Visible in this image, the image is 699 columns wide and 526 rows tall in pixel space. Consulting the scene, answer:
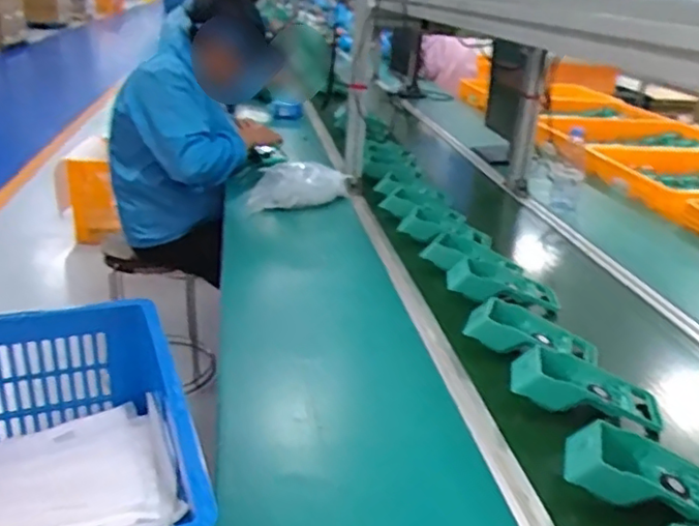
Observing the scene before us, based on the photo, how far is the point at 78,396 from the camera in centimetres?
101.8

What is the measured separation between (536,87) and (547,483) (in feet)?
4.008

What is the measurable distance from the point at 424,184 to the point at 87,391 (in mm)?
1101

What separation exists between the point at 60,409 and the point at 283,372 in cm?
35.8

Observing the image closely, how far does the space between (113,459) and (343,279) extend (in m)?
0.450

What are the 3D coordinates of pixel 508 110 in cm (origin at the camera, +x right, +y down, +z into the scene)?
(56.9, -54.6, 236.5)

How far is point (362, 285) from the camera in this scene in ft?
3.433

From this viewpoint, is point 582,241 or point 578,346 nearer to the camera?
point 578,346

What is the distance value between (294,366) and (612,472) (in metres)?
0.447

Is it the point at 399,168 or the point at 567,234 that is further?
the point at 399,168

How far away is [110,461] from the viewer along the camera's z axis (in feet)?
2.592

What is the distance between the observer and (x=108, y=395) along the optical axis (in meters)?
1.032

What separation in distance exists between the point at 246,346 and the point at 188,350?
60.44 inches

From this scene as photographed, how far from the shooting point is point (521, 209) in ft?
6.029

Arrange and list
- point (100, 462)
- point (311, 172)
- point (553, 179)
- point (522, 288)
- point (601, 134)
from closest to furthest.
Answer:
point (100, 462) < point (522, 288) < point (311, 172) < point (553, 179) < point (601, 134)

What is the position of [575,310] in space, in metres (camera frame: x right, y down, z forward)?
(0.609, 0.127, 1.780)

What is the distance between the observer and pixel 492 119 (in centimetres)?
248.5

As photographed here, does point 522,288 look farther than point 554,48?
No

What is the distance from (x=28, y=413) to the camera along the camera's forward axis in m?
0.998

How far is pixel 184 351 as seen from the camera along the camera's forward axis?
2492mm

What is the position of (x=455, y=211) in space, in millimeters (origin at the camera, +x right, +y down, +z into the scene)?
(254, -122, 1579)

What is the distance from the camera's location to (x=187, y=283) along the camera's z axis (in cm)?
289.5

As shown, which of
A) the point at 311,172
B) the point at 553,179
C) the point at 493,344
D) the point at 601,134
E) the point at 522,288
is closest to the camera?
the point at 493,344
